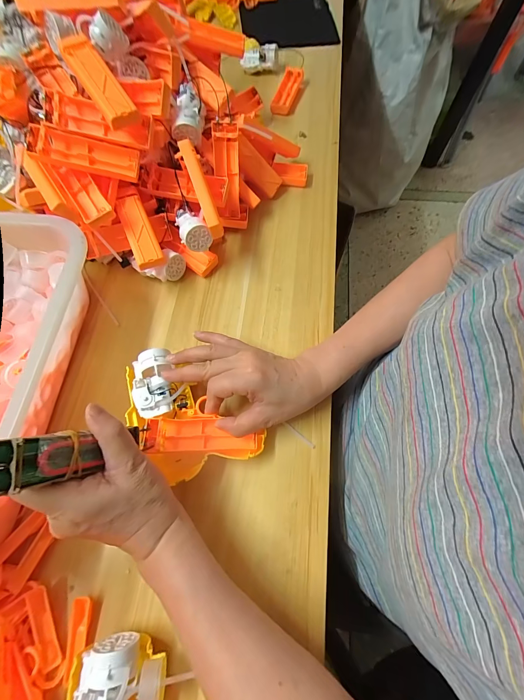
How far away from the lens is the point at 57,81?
35.6 centimetres

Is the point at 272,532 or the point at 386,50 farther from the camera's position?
the point at 386,50

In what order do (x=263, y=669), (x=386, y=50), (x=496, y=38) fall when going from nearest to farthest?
(x=263, y=669) < (x=386, y=50) < (x=496, y=38)

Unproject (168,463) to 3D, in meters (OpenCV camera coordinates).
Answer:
(-0.097, 0.118, 0.316)

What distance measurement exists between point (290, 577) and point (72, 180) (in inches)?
18.94

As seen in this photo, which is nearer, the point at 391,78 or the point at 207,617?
the point at 207,617

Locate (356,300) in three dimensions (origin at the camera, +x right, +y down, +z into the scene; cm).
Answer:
(37.8, -19.8, 122.4)

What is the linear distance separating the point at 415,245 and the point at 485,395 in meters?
1.342

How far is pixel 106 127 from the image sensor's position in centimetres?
33.5

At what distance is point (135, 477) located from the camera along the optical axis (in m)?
0.231

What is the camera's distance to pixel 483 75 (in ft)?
3.849

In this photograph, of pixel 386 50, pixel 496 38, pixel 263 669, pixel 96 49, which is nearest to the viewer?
pixel 263 669

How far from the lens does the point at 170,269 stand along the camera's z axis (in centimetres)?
38.7

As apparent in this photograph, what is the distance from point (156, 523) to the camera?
23.0 centimetres

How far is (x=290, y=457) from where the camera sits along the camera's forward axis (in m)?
0.319

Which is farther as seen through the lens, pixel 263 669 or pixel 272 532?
pixel 272 532

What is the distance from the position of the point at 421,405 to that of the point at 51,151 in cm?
45.0

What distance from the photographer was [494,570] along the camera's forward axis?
14.4cm

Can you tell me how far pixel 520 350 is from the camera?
171mm

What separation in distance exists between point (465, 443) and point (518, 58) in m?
2.378

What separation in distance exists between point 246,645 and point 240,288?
0.342m

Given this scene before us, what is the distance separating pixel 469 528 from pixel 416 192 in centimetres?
161.8

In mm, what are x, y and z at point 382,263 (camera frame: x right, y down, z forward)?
(505, -363, 1275)
